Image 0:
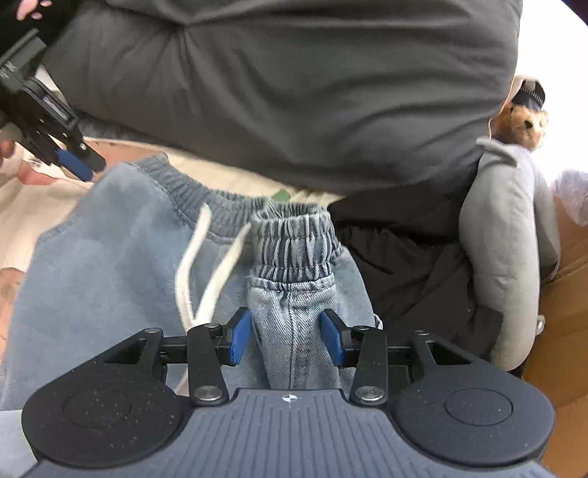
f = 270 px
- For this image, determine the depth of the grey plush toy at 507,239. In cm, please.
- about 20.5 cm
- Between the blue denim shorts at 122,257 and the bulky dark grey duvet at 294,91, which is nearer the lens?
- the blue denim shorts
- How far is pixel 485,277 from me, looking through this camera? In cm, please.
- about 22.4 cm
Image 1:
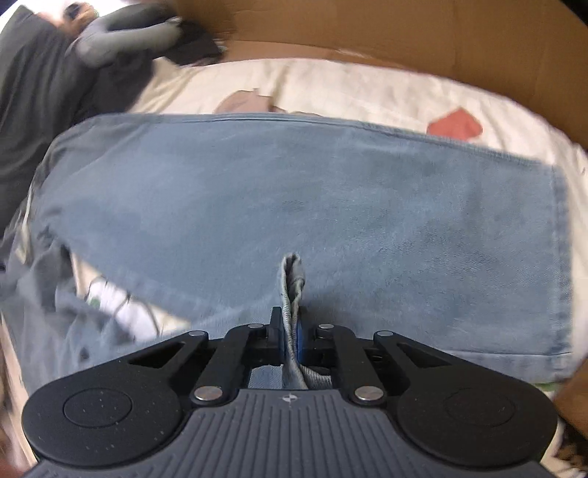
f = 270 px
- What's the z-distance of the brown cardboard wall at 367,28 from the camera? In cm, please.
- about 30.7 cm
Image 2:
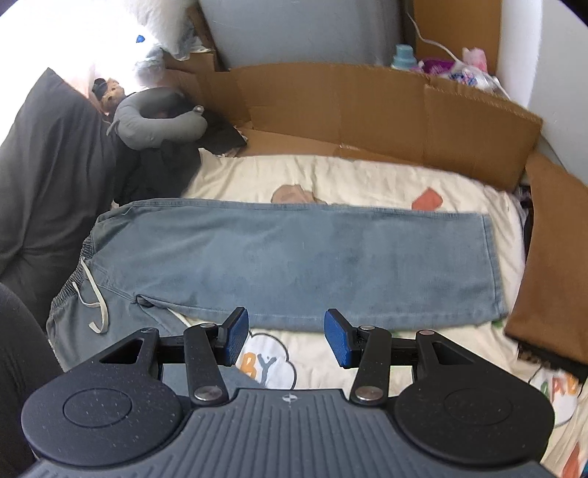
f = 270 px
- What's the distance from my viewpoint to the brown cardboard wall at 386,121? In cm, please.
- about 55.6 cm
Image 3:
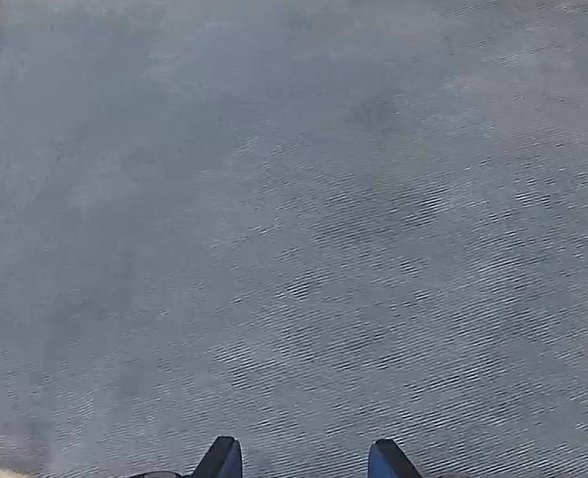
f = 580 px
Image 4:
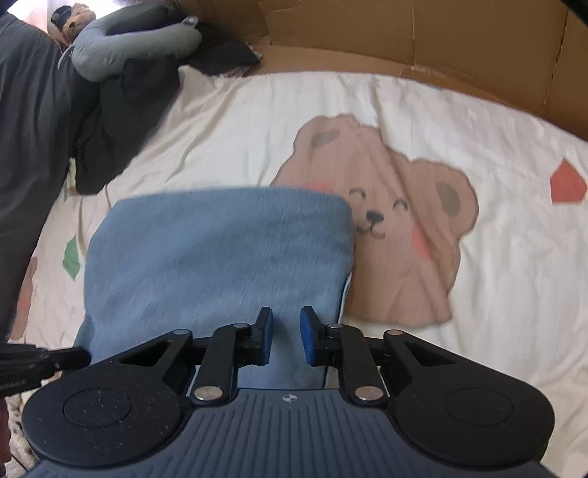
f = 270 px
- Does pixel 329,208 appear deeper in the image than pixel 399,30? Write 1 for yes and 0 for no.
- 0
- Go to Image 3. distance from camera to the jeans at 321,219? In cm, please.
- about 20.9 cm
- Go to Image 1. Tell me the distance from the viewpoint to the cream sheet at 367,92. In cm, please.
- about 28.4 cm
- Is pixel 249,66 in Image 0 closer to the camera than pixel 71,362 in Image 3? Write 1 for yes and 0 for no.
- 0
